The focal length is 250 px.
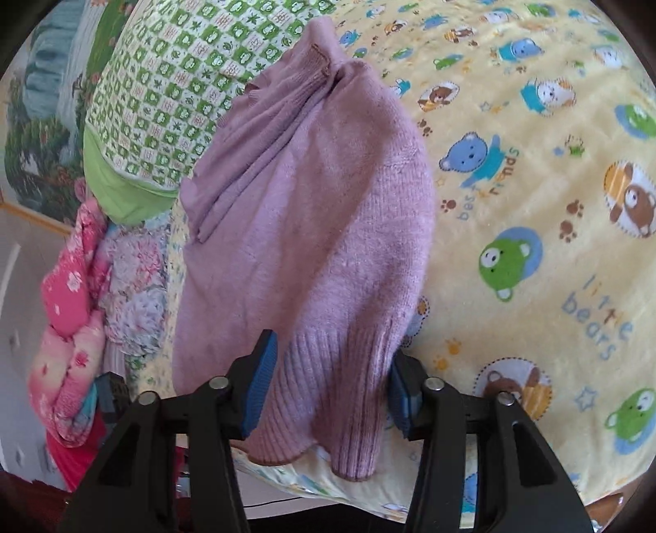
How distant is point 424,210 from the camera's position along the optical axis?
0.319 ft

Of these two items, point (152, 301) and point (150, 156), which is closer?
point (150, 156)

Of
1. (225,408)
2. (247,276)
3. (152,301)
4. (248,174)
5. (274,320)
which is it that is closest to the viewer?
(225,408)

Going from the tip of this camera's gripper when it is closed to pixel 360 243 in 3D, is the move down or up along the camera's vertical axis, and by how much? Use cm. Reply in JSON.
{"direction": "up", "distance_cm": 4.8}

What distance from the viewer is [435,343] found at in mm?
88

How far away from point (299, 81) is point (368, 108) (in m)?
0.187

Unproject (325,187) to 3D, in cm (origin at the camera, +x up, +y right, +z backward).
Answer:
(6.2, 0.0, -18.1)

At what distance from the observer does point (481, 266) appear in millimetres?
82

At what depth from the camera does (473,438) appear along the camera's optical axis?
0.066 m

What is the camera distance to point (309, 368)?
0.339ft

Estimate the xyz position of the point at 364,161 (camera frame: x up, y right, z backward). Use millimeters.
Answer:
(68, 24, -146)

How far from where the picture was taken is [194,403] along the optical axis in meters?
0.064

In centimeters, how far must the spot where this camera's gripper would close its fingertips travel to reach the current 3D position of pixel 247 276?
14.5

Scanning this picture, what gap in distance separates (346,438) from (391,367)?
3.8cm

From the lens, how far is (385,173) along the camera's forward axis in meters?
0.107

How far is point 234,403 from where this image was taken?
6.9 centimetres

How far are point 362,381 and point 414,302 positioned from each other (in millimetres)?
36

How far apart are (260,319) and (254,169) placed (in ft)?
0.737

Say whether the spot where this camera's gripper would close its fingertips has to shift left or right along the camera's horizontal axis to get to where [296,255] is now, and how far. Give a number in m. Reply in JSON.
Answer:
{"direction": "left", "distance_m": 0.023}

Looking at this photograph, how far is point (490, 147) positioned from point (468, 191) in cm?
2.6

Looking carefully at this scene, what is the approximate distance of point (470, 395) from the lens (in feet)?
0.235

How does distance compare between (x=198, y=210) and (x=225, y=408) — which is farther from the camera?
(x=198, y=210)

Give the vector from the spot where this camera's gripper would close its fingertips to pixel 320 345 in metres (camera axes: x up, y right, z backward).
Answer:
(0.005, -0.003, 0.027)

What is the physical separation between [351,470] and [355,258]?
95mm

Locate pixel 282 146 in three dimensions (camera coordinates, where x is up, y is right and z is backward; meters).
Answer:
(0.159, -0.055, -0.293)

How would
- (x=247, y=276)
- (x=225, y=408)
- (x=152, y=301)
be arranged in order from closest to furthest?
(x=225, y=408)
(x=247, y=276)
(x=152, y=301)

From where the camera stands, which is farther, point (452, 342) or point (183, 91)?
point (183, 91)
